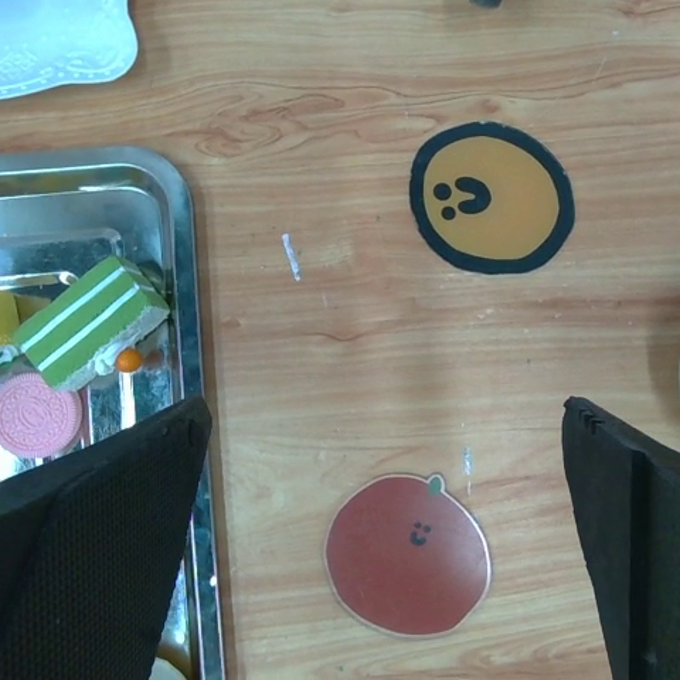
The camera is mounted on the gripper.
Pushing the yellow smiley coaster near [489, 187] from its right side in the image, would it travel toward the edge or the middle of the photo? the middle
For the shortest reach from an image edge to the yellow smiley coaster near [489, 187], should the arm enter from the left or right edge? right
